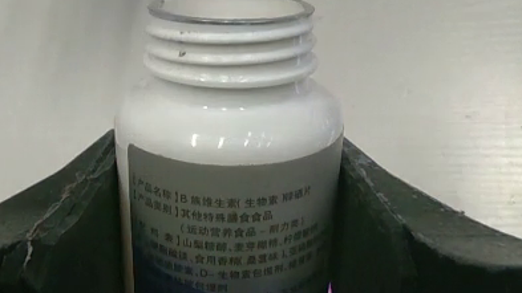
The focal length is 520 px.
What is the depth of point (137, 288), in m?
0.11
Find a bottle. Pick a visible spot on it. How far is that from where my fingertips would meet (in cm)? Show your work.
Where the fingertips would meet: at (229, 141), depth: about 14.9 cm
Bottle: at (230, 135), depth: about 9.5 cm
Ahead = object depth - fingertip depth = 9.5 - 14.9 = -5.4 cm
Right of the fingertips: about 0.0 cm
Down from the fingertips: about -0.7 cm
Straight-line distance = sqrt(ahead^2 + right^2 + down^2) = sqrt((-5.4)^2 + 0.0^2 + (-0.7)^2) = 5.4 cm
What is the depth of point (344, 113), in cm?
33.8
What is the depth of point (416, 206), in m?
0.09
